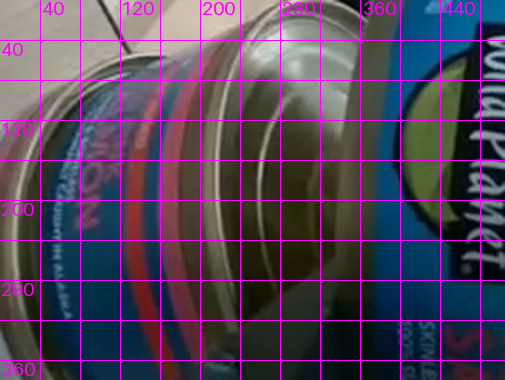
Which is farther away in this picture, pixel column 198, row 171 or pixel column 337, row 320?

pixel column 198, row 171

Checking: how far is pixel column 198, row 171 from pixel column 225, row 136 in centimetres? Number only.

0.7

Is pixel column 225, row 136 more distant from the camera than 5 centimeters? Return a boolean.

True

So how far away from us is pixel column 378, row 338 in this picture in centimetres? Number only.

8.7

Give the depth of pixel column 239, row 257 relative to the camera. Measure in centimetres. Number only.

11.3

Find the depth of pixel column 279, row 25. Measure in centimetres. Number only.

12.9

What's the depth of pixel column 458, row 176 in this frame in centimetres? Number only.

8.0

